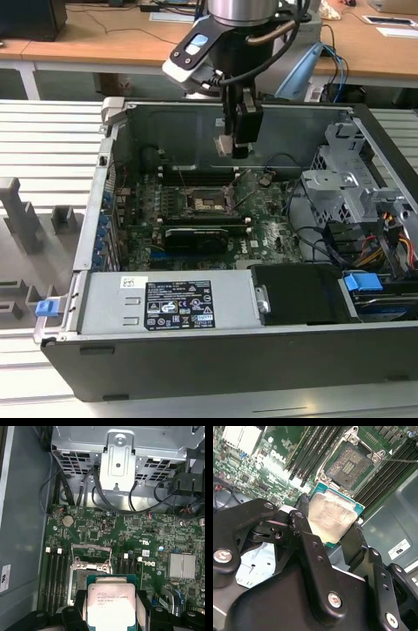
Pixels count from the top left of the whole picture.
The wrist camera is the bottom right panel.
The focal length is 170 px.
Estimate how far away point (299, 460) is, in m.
0.262
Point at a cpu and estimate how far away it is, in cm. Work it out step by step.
Pixel: (331, 515)
Endpoints: (309, 504), (349, 527)
Size in pixels = sqrt((349 - 309)**2 + (527 - 504)**2) = 46 px
Actual size ~ 4.1 cm
Distance from the camera = focal length * actual size / size in pixels = 170 * 4.1 / 46 = 15.2 cm
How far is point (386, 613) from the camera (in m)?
0.069
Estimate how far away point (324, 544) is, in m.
0.162
